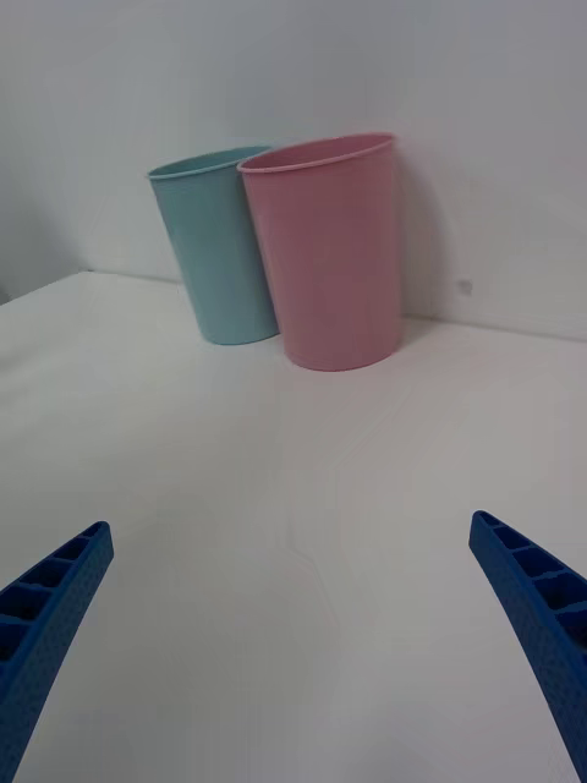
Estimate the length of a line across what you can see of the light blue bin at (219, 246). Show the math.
Physical size ≈ 26.5 cm
Edge pixels: (208, 154), (216, 344)
Size in pixels = √((216 - 208)² + (344 - 154)²) = 190 px
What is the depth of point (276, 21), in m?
0.536
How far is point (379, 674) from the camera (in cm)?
27.2
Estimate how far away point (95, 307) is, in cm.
88.7
